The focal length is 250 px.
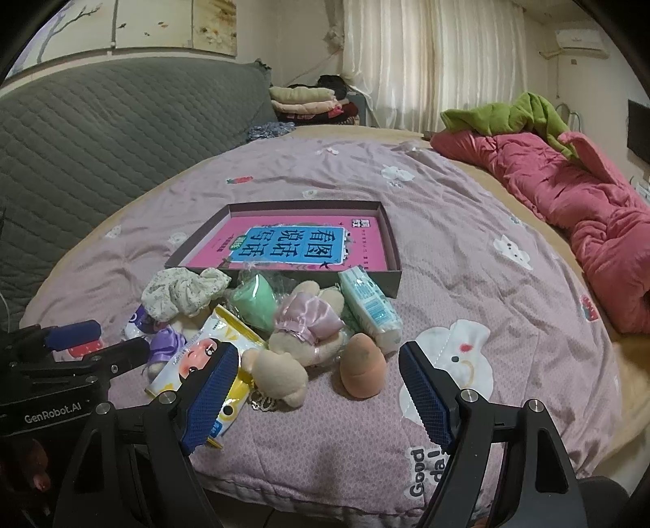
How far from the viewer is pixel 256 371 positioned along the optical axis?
18.6 centimetres

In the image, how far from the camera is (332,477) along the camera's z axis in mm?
145

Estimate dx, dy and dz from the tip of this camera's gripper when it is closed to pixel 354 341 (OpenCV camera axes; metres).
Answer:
(0.026, 0.014, 0.068)

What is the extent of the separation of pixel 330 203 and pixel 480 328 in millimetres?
335

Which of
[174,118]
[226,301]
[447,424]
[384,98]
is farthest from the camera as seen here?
[384,98]

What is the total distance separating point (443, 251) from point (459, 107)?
2817 mm

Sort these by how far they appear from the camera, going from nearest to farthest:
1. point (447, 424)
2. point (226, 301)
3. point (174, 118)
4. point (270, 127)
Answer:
1. point (447, 424)
2. point (226, 301)
3. point (174, 118)
4. point (270, 127)

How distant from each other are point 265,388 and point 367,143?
100.4 cm

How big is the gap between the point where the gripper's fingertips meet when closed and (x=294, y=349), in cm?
7.0

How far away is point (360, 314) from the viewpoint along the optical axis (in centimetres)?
21.1

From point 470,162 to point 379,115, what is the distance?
1981mm

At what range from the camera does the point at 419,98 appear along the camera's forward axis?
6.757ft

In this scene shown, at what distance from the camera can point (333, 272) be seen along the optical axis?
0.265 meters

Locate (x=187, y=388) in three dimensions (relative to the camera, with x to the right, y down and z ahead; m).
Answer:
(-0.049, 0.040, 0.077)

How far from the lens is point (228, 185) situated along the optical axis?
611mm

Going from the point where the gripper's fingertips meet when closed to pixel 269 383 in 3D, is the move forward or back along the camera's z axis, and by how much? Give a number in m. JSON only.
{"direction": "forward", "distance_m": 0.052}

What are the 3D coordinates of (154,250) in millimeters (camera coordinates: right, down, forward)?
(-306, -51, 390)

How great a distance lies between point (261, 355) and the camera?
0.631 ft

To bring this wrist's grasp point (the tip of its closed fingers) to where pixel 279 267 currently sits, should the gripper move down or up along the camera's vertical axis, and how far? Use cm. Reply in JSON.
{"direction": "up", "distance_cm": 5.1}

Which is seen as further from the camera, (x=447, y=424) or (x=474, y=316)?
(x=474, y=316)

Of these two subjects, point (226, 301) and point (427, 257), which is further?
point (427, 257)

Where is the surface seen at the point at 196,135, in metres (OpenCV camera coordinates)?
(-0.548, -0.636, 0.880)

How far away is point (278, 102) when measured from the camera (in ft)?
5.230

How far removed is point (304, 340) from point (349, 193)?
1.325 ft

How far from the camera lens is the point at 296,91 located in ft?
5.093

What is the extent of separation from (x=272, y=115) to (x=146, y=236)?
5.352 feet

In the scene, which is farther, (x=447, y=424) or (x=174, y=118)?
(x=174, y=118)
